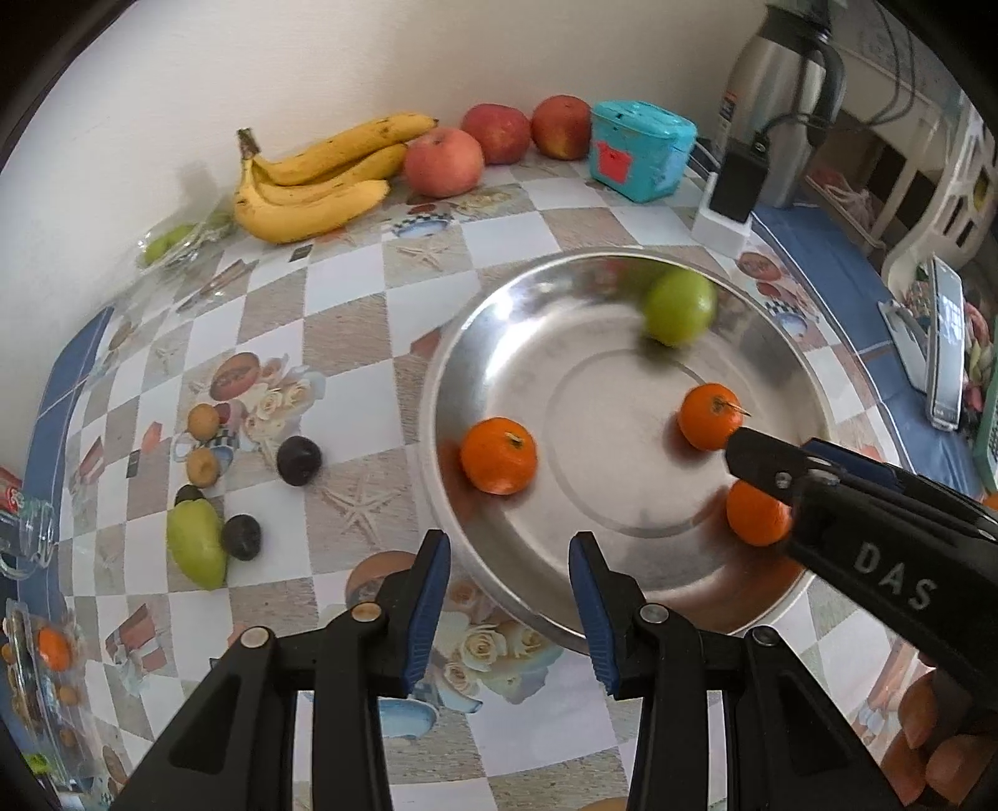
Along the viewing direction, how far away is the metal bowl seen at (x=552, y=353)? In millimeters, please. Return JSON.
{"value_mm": 224}

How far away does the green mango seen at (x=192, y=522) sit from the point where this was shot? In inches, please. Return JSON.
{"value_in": 6.1}

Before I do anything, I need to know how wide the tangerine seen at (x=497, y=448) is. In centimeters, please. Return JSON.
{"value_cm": 3.4}

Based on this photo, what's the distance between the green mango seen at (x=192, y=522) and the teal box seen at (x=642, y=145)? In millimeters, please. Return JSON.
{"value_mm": 416}

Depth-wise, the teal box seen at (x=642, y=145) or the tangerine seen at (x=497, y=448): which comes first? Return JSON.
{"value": "tangerine"}

